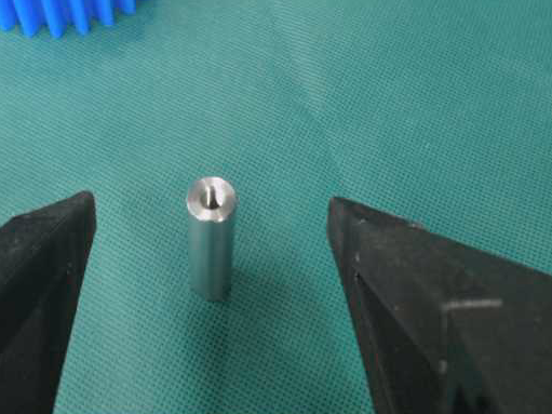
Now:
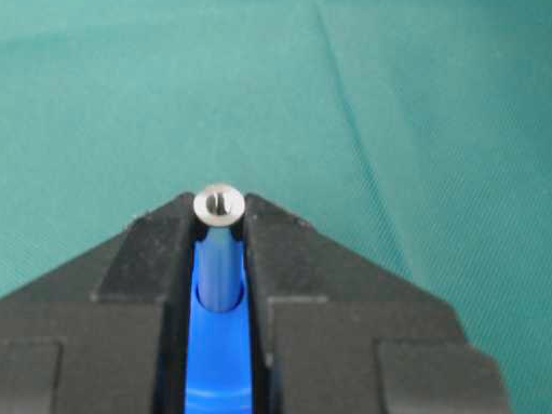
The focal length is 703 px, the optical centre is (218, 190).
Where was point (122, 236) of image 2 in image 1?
on the gripper
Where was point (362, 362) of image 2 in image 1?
on the gripper
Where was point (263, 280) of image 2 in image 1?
on the gripper
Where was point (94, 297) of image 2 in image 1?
on the gripper
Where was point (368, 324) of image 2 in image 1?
on the gripper
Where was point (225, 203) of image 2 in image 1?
moved
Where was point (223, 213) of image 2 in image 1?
moved
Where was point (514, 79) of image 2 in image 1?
out of view
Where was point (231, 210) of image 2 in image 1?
moved
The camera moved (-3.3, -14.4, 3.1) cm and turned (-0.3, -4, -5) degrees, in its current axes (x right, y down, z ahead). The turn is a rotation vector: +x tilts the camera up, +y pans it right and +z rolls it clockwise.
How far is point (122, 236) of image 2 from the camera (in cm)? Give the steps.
Match in image 1: it moves with the camera, so can't triangulate
Depth ≈ 12.2 cm
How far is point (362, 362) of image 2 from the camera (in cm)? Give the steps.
Match in image 1: it moves with the camera, so can't triangulate
Depth ≈ 8.2 cm
